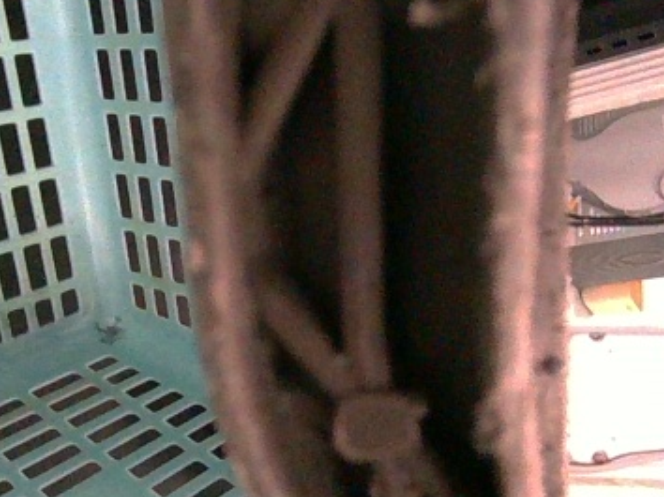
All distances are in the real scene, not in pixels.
Let me check the distance from pixel (124, 321) to pixel (72, 158). A rough figure will do. -> About 79 millimeters.
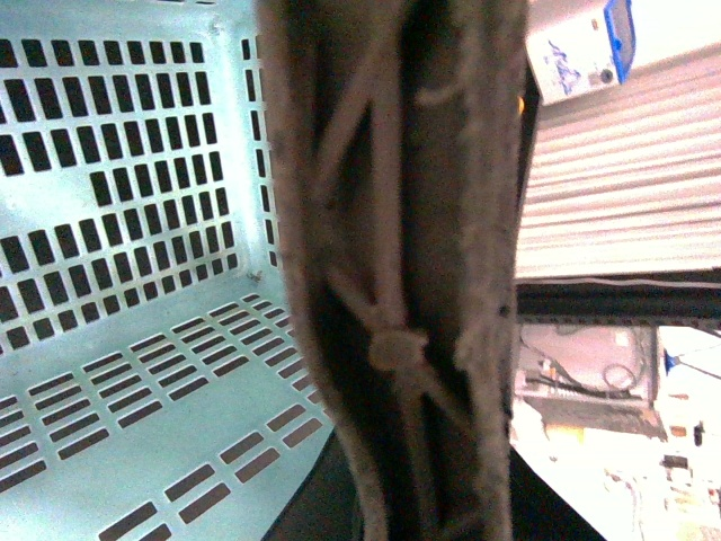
Let me check the distance from pixel (521, 525) to pixel (515, 491). A rough figure will do. -> About 6 millimeters.
